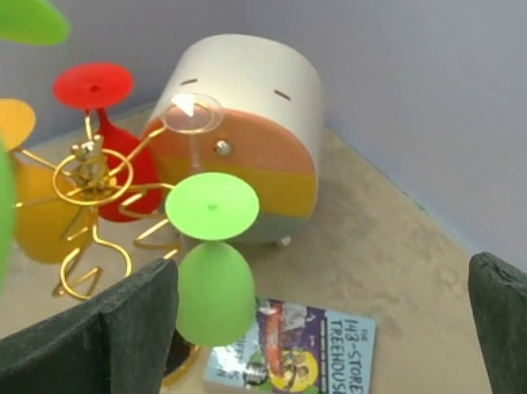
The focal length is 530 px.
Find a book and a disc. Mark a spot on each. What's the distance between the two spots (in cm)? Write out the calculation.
Book: pixel (306, 356), depth ~ 66.2 cm
Disc: pixel (210, 205), depth ~ 44.1 cm
Gap across the image ~ 20.3 cm
Depth gap = 66.2 - 44.1 = 22.1 cm
Distance = sqrt(gap across the image**2 + depth gap**2) = sqrt(20.3**2 + 22.1**2) = 30.0 cm
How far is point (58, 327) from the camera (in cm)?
9.6
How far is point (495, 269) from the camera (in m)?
0.129
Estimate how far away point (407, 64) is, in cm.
79.5
